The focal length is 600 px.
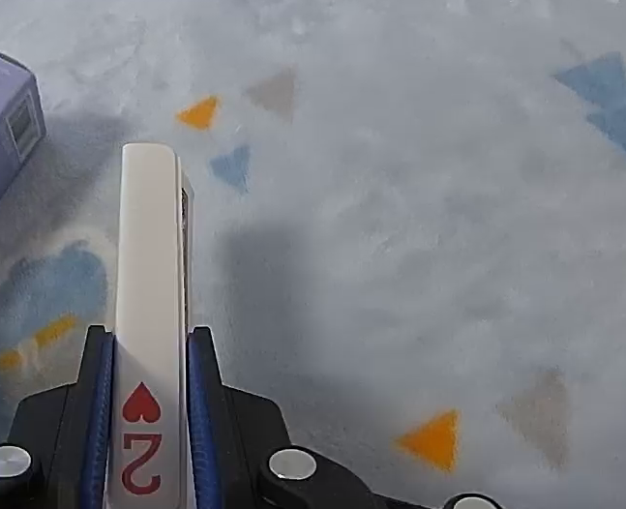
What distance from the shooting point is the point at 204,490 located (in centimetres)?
8.0

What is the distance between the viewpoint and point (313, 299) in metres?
0.162

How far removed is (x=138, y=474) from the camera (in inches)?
4.11

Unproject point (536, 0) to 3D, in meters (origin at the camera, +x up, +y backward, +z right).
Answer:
(0.095, -0.209, 0.094)

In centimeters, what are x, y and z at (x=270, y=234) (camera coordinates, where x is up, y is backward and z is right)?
(0.6, -17.4, -1.2)

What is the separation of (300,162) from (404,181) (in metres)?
0.034

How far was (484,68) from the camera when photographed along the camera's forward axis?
0.194 meters

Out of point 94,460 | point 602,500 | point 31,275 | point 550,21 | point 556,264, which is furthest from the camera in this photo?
point 550,21

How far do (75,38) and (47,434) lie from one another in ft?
0.714

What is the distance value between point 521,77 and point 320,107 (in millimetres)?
72

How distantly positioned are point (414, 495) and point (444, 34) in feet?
0.509

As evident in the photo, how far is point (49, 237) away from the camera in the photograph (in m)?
0.187

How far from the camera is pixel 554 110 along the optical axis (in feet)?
0.594

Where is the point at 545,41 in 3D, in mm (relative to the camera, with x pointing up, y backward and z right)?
(74, -197, 89)

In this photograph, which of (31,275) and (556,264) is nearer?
(556,264)

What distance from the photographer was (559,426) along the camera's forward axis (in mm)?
135

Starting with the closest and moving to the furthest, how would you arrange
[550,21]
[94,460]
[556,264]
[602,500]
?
[94,460] → [602,500] → [556,264] → [550,21]

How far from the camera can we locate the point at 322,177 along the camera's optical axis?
182 mm

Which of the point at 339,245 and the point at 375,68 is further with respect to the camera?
the point at 375,68

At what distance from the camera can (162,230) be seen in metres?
0.128

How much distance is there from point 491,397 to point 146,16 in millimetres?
208

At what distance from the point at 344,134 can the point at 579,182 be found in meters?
0.077

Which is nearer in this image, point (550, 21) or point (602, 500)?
point (602, 500)
